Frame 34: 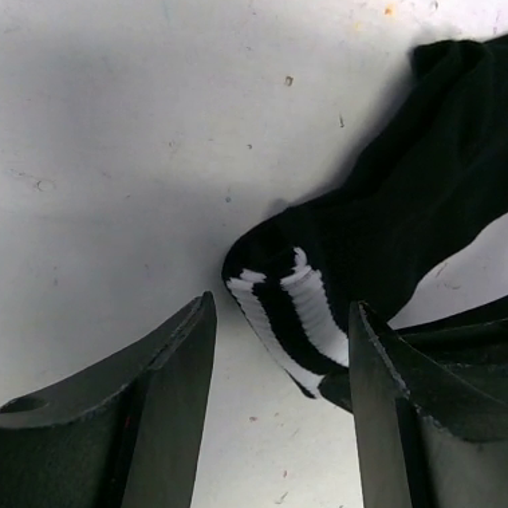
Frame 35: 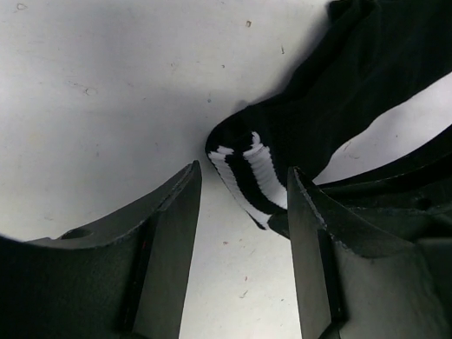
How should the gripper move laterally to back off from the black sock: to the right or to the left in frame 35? left
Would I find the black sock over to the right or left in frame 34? right
